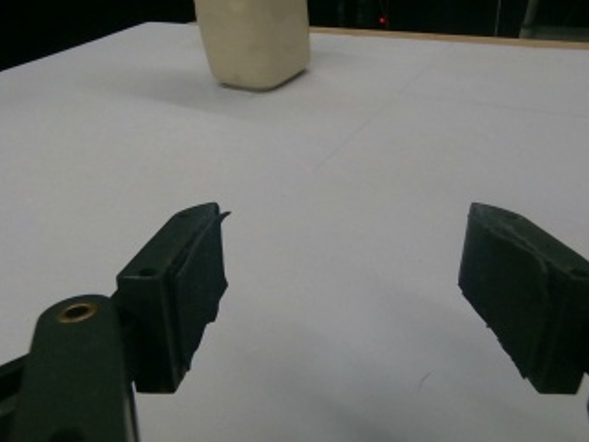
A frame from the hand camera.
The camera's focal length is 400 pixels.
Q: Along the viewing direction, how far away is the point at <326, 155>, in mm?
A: About 261 millimeters.
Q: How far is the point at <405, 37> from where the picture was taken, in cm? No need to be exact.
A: About 46 centimeters.
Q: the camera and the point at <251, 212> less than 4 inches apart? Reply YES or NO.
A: NO.
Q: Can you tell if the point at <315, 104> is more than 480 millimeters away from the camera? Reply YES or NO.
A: NO.
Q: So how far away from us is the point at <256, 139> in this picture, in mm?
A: About 293 millimeters.
